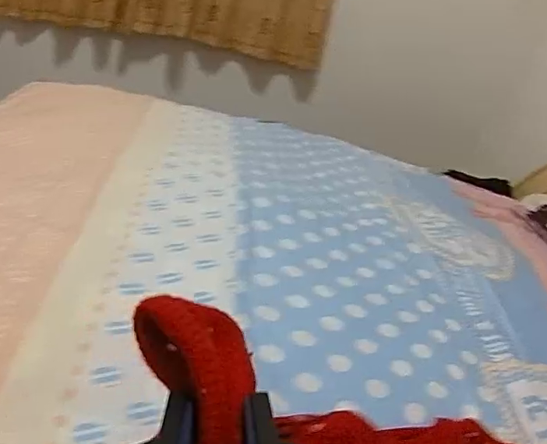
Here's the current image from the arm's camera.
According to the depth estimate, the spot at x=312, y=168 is 114 centimeters from the camera.
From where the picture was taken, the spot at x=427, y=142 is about 233 centimeters away.
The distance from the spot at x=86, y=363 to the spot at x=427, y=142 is 221 centimeters.
